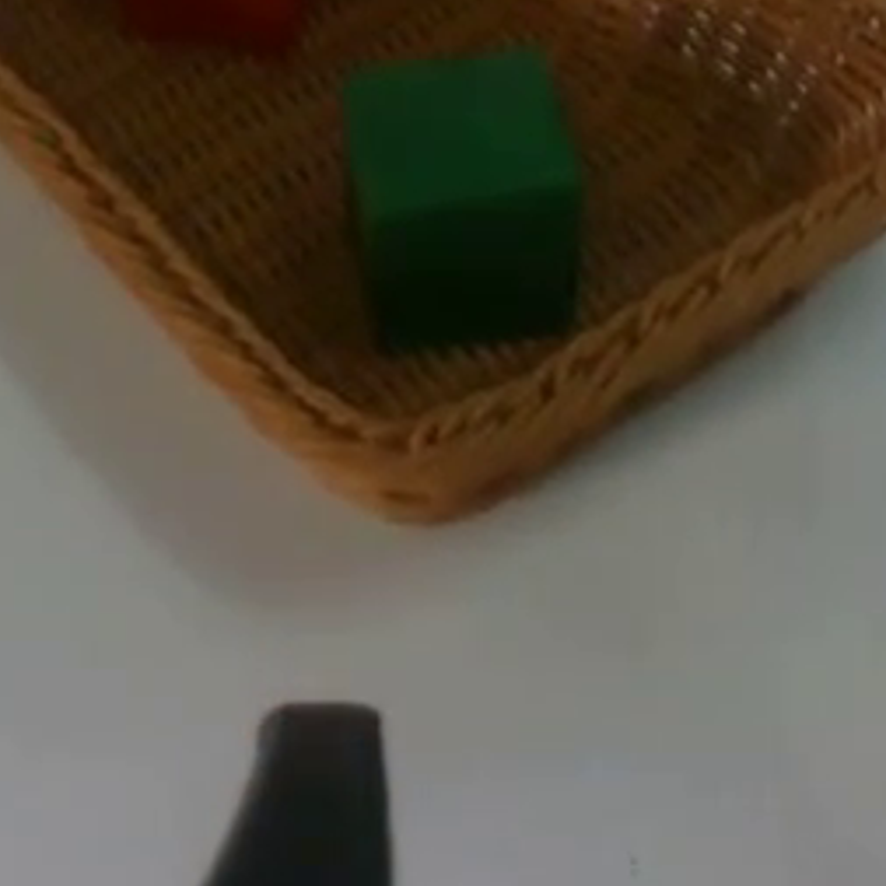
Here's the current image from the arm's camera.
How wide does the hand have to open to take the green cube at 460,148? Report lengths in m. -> 0.05
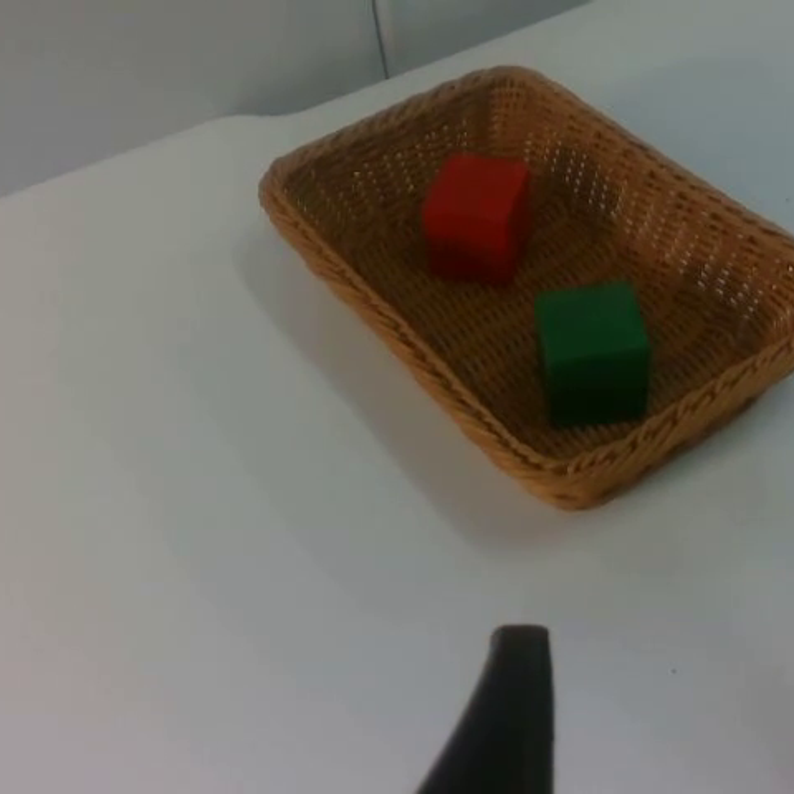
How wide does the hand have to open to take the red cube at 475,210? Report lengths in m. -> 0.06
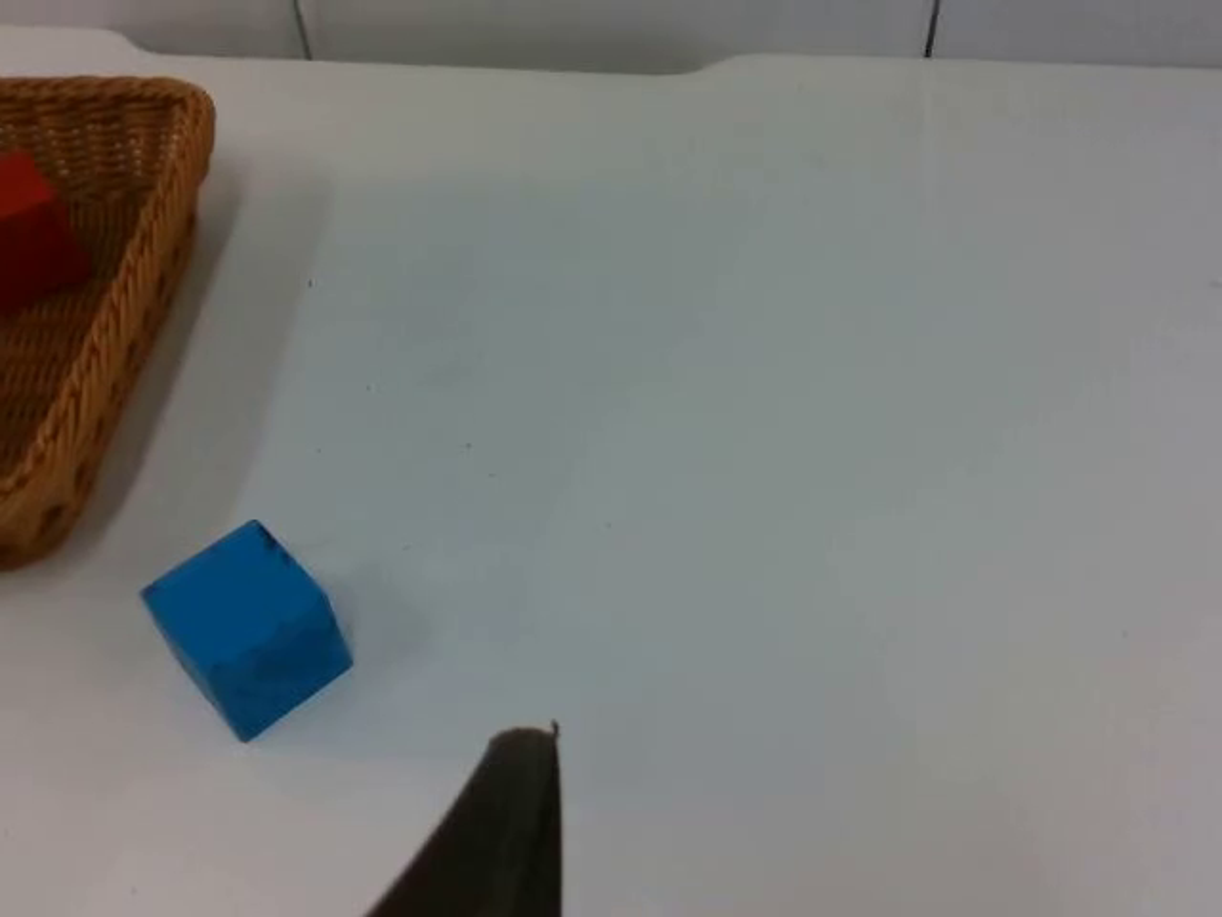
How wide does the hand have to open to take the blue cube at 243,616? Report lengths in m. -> 0.05
